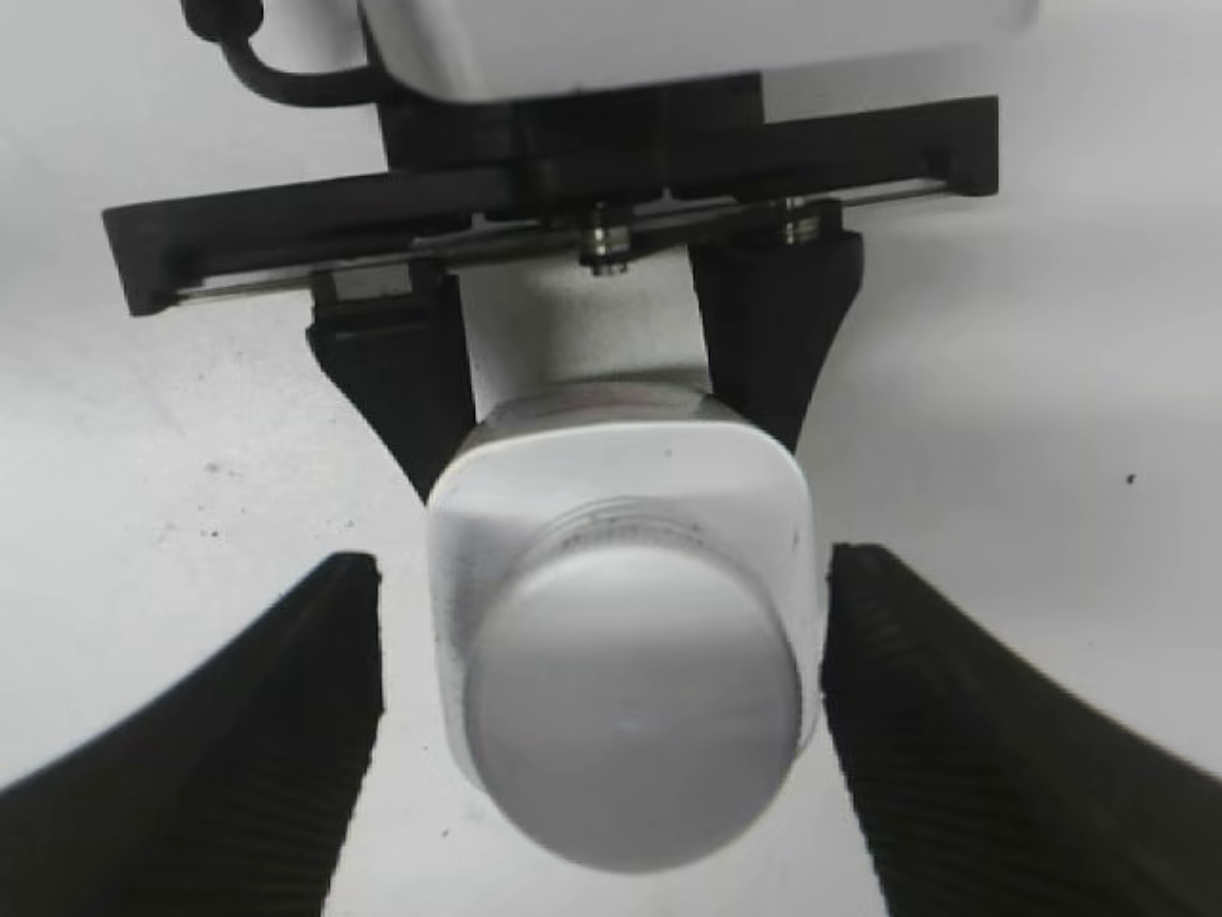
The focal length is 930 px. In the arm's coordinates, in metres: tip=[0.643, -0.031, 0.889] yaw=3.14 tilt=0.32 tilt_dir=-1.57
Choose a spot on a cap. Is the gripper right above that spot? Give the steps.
Cap: pixel (636, 726)
Spot straight below the gripper: (606, 619)
Offset right in the image ≈ 0.003 m
Offset up in the image ≈ -0.005 m
Image right, in the arm's axes = (cos(yaw), sin(yaw)) = (cos(3.14), sin(3.14)) = (-1.000, 0.002)
Image up, in the arm's axes = (-sin(yaw), cos(yaw)) = (-0.002, -1.000)
Move = offset right * image right + offset up * image up = 0.003 * (-1.000, 0.002) + (-0.005) * (-0.002, -1.000) = (-0.003, 0.005) m
Target = tip + move = (0.643, -0.031) + (-0.003, 0.005) = (0.640, -0.026) m
Distance to move = sqrt((-0.003)^2 + 0.005^2) = 0.006 m
Lined up (within 0.02 m)? 0.006 < 0.02, so yes
